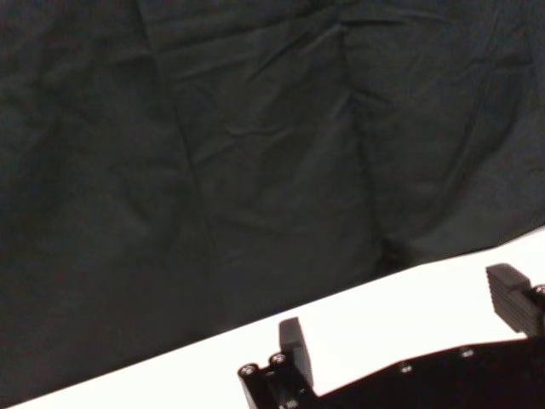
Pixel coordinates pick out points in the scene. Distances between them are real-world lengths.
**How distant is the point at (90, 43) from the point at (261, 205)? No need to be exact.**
The distance is about 19 cm.

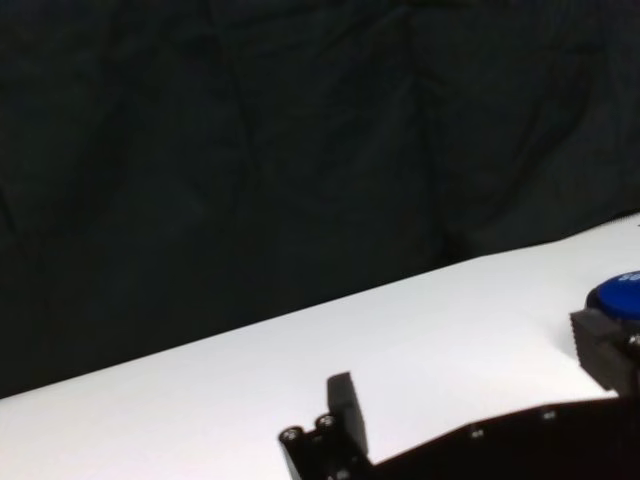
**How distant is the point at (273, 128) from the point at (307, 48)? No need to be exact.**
The distance is about 7 cm.

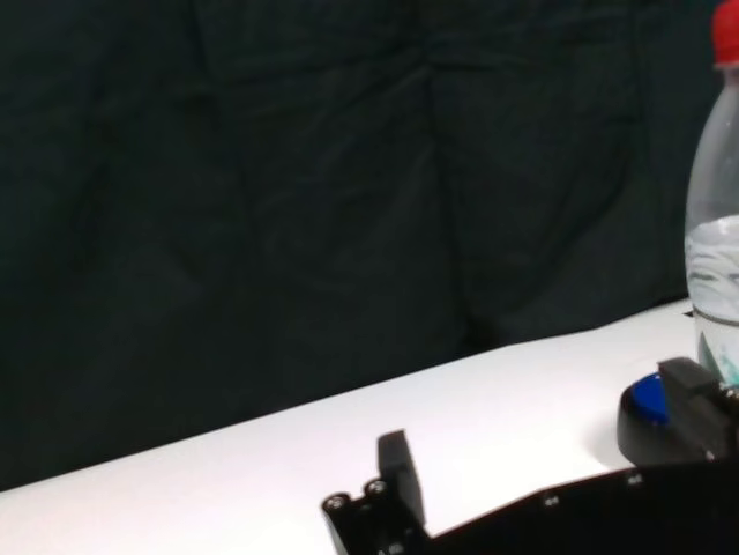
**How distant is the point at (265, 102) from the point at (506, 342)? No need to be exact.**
The distance is about 30 cm.

